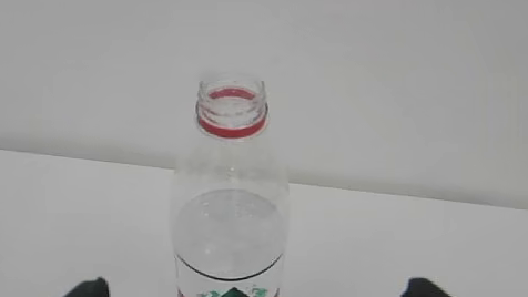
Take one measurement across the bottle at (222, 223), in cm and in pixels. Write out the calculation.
True size ≈ 6.2 cm
Opposite edges: (170, 221), (287, 227)
Size in the image = √((287 − 170)² + (227 − 221)²) = 117 px
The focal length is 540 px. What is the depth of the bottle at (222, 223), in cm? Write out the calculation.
Depth = focal length × true size ÷ size in the image = 540 × 6.2 ÷ 117 = 28.6 cm
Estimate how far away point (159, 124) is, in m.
0.511
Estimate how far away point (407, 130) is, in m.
0.478
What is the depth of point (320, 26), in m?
0.419
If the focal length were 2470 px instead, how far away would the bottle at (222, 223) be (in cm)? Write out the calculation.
Depth = focal length × true size ÷ size in the image = 2470 × 6.2 ÷ 117 = 130.9 cm
